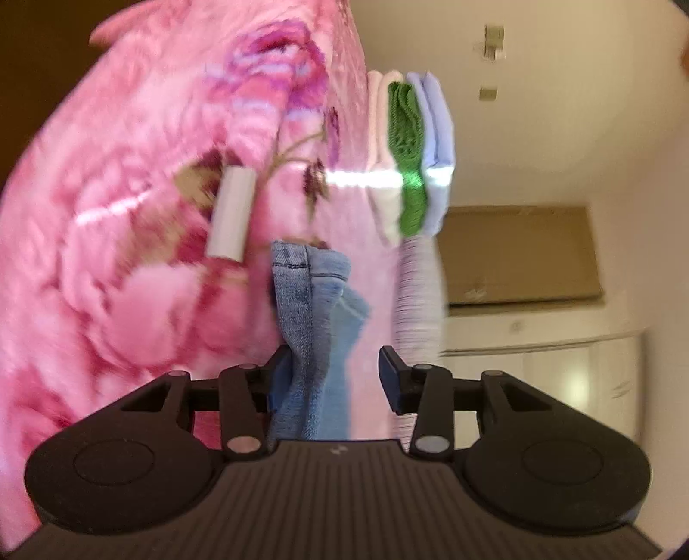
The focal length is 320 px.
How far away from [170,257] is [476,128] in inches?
75.73

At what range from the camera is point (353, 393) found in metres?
0.39

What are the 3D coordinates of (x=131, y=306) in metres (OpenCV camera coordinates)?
(-0.118, 0.012, 0.149)

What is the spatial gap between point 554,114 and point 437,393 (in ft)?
6.52

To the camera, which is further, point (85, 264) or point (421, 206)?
point (421, 206)

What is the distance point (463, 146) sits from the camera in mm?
1796

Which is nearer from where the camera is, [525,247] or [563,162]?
[563,162]

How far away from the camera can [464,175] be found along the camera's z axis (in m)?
2.08

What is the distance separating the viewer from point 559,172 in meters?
1.83

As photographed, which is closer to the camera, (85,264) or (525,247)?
(85,264)

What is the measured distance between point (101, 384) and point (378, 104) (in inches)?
20.33

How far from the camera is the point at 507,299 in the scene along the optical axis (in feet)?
6.59

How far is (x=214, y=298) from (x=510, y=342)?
2268mm

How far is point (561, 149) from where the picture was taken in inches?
63.71

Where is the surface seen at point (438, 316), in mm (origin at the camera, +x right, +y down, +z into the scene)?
(273, 96, 943)

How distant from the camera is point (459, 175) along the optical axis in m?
2.08

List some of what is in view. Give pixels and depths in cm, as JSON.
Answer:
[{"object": "white roll", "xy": [230, 211], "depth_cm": 15.8}, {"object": "flowered blanket", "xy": [128, 280], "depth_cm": 15.3}, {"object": "jeans", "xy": [316, 301], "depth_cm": 15.2}]

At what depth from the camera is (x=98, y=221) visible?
0.16 metres
